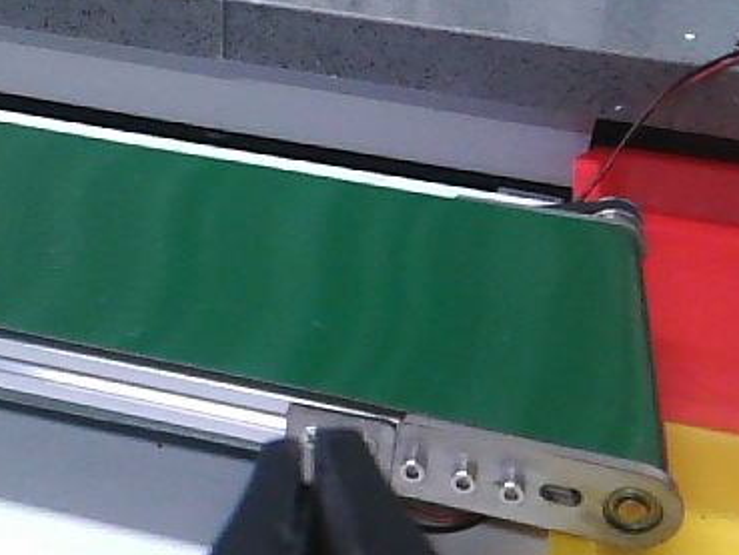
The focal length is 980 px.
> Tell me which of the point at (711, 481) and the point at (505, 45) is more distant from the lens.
point at (505, 45)
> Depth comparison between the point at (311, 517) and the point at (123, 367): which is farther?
point at (123, 367)
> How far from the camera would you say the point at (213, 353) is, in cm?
30.9
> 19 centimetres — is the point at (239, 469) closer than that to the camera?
No.
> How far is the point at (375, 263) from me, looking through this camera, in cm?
36.9
